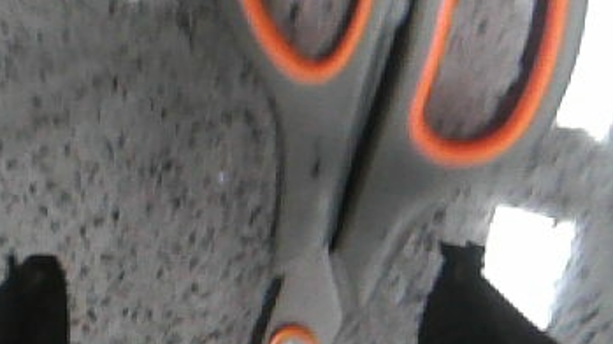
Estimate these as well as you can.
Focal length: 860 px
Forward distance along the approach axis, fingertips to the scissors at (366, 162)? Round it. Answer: around 7 centimetres
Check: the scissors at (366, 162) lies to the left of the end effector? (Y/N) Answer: N
